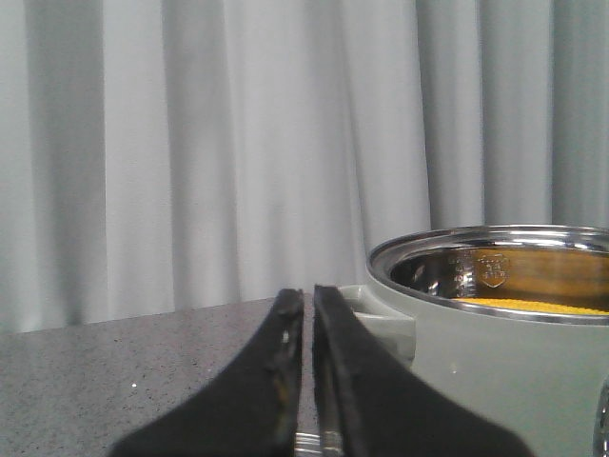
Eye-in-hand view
Of the two, the spot at pixel column 491, row 392 and the spot at pixel column 212, row 89, which is closest to the camera? Use a full sentence.

In this photo, of the spot at pixel column 491, row 392 and the spot at pixel column 212, row 89, the one closer to the camera is the spot at pixel column 491, row 392.

Of the two, the spot at pixel column 326, row 423 and the spot at pixel column 347, row 167, which is closest to the camera? Use a full sentence.

In this photo, of the spot at pixel column 326, row 423 and the spot at pixel column 347, row 167, the one closer to the camera is the spot at pixel column 326, row 423.

Are the camera and the spot at pixel column 181, row 96 separated by more than 40cm?

Yep.

What distance separates the spot at pixel column 181, row 96 from the spot at pixel column 199, row 242? Use a full sentence.

From the spot at pixel column 181, row 96 to the spot at pixel column 199, row 242 it is 21.2cm.

What distance is there between the spot at pixel column 491, row 392 and the spot at pixel column 212, row 89? Use a full sentence.

The segment joining the spot at pixel column 491, row 392 and the spot at pixel column 212, row 89 has a length of 56.7cm.

